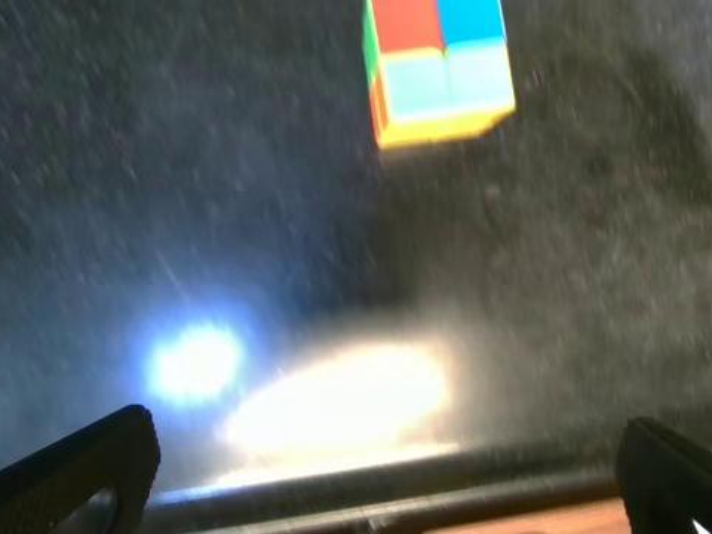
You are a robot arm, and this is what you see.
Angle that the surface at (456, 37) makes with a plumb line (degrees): 88
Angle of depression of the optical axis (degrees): 89
